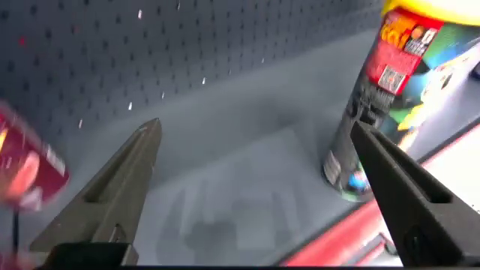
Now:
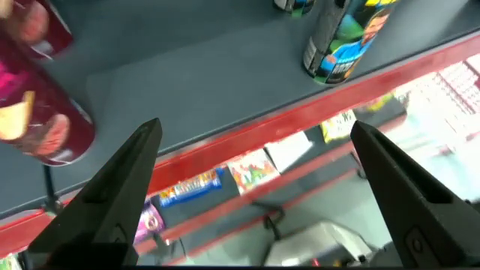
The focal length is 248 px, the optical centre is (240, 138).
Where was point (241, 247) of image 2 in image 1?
out of view
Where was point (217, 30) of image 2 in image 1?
[225, 148]
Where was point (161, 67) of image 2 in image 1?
[168, 201]
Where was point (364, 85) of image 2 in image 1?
hidden
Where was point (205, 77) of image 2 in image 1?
[219, 208]
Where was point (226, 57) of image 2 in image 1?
[239, 179]
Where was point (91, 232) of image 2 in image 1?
on the gripper
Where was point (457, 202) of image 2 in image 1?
on the gripper
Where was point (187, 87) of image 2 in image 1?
[200, 224]
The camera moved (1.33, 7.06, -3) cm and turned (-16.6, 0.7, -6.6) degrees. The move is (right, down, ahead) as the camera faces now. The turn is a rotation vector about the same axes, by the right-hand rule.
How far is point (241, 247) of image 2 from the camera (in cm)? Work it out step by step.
In image 1: out of view, so can't triangulate
Depth ≈ 102.9 cm
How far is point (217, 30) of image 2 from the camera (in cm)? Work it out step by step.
In image 1: (225, 148)
Lens distortion: small
Corrected for the turn = (225, 148) rotated by (16.6, -0.7, 6.6) degrees = (225, 73)
Disparity in y = 73 − 30 = 43 px
Pixels from centre = 73 − 138 = -65 px
Depth = (focal length × move down − pixels from centre × move ahead) ÷ disparity = (248 × 7.06 − (-65) × (-3)) ÷ 43 = (1750.88 − 195) ÷ 43 = 1555.88 ÷ 43 = 36.2 cm
